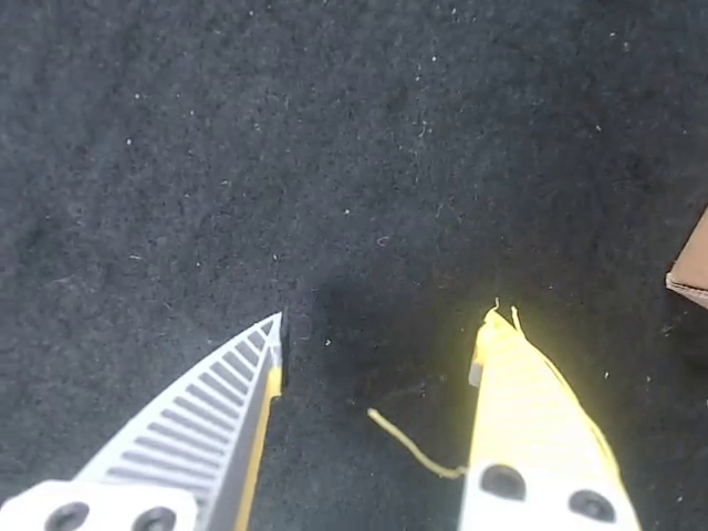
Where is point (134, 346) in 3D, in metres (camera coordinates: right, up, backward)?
(-0.059, -0.025, -0.144)

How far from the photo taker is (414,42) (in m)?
0.140

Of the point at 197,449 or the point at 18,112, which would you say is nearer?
the point at 197,449

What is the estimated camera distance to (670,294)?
5.99 inches

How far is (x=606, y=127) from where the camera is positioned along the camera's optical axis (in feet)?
0.476

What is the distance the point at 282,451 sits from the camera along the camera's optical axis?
0.493 feet

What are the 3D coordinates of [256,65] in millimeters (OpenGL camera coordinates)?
(-23, 53, -138)

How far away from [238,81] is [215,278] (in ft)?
0.180

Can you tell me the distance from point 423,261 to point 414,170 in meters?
0.026

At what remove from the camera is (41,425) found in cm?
14.5

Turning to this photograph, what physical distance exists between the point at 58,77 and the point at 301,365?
4.05 inches

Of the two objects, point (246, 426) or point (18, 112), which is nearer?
point (246, 426)

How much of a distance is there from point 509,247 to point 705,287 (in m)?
0.056

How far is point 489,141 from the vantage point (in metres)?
0.144

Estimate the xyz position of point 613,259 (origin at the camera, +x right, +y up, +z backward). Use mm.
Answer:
(80, 0, -149)

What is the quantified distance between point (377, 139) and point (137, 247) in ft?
0.242

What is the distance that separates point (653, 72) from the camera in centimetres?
14.4

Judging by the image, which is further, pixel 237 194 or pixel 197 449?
pixel 237 194

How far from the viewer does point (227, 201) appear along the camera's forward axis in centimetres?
14.1

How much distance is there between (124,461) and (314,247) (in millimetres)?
77

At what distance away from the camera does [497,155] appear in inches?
5.68
